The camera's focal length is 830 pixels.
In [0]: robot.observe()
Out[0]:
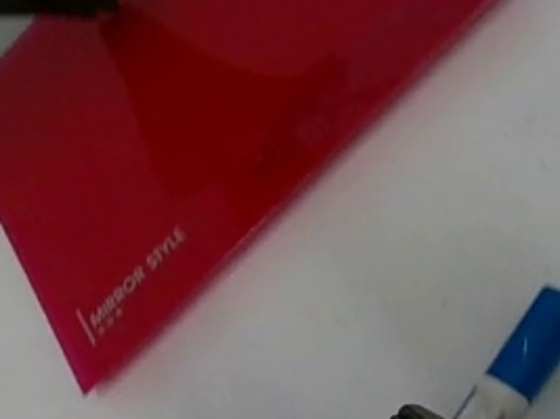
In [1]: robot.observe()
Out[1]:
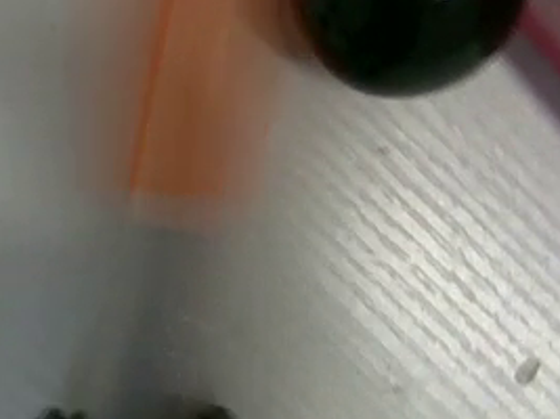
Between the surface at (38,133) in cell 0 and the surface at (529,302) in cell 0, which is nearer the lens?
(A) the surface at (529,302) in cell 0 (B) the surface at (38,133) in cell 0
(A)

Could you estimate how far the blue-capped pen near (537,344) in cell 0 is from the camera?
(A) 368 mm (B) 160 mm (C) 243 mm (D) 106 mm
(C)

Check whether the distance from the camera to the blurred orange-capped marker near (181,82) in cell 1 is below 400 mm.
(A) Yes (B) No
(A)

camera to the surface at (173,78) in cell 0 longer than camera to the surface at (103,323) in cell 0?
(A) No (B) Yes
(B)

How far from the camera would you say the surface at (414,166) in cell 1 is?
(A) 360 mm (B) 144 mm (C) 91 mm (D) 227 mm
(B)

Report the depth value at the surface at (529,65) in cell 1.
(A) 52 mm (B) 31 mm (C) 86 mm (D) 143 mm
(D)

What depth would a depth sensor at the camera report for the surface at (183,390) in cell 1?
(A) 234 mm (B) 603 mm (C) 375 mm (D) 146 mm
(D)

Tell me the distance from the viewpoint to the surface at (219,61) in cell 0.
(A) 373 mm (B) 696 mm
(A)

